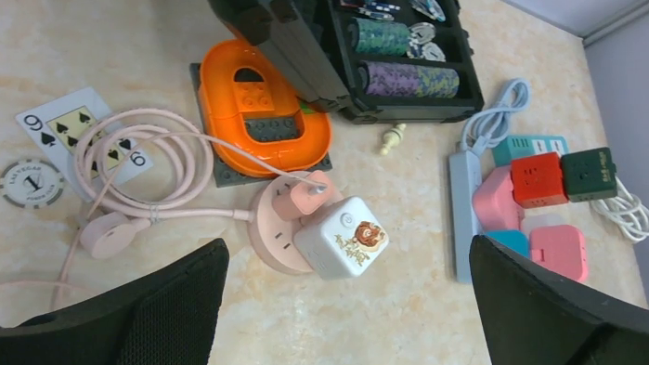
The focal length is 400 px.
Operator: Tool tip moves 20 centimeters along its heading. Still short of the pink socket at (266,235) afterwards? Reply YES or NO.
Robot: NO
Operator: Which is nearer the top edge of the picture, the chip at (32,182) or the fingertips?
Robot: the chip at (32,182)
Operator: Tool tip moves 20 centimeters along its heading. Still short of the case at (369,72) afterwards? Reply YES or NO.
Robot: YES
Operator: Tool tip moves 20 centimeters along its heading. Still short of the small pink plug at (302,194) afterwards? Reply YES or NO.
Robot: NO
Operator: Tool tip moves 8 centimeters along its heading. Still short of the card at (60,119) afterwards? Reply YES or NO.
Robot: YES
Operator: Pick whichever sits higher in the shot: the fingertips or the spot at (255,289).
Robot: the fingertips
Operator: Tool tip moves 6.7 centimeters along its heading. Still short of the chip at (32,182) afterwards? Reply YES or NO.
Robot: YES
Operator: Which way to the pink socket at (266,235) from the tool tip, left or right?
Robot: left
